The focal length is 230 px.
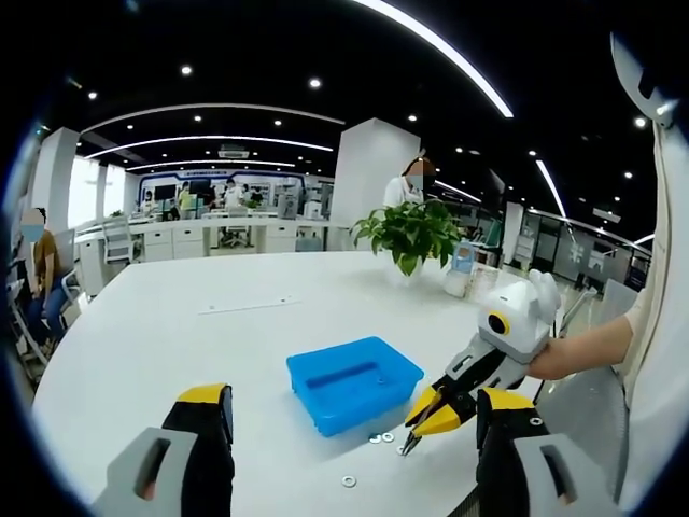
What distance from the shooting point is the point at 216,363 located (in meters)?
0.32

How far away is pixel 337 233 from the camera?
3.54m

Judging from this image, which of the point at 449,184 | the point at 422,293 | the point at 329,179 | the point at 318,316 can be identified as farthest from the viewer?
the point at 329,179

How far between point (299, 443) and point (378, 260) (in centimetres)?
104.1

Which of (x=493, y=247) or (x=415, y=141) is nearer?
(x=493, y=247)

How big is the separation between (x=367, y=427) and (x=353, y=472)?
0.243 ft

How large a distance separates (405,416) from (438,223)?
621 mm

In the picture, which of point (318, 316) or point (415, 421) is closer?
point (415, 421)

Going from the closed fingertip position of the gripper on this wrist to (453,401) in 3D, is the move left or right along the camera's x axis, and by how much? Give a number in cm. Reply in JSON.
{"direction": "right", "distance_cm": 8.9}

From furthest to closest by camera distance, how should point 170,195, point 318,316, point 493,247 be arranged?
point 170,195, point 493,247, point 318,316

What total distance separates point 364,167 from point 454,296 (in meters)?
2.70

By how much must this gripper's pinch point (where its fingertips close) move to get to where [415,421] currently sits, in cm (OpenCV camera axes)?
(5.5, 8.5, 7.6)

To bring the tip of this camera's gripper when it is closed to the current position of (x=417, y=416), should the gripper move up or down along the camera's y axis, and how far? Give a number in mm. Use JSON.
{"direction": "down", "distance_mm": 79}

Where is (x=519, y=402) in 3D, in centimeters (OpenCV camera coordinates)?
(7.9, 6.0, 7.7)

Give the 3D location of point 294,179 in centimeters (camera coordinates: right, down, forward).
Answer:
(-159.8, -254.8, 524.3)

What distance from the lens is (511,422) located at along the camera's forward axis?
6.2cm

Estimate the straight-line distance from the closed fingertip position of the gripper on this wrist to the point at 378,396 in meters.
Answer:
0.16

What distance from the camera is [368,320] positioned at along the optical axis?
21.66 inches

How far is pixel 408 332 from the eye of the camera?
20.17 inches

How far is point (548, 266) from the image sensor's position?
165.54 inches

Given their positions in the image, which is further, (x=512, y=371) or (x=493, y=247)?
(x=493, y=247)

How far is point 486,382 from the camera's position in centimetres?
17.9

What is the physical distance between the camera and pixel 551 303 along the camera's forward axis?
0.14 meters

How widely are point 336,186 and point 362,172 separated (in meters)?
0.74

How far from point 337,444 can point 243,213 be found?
181.61 inches

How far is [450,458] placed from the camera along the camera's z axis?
201 mm

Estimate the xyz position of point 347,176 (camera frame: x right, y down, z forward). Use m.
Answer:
(-0.153, -1.614, 3.296)
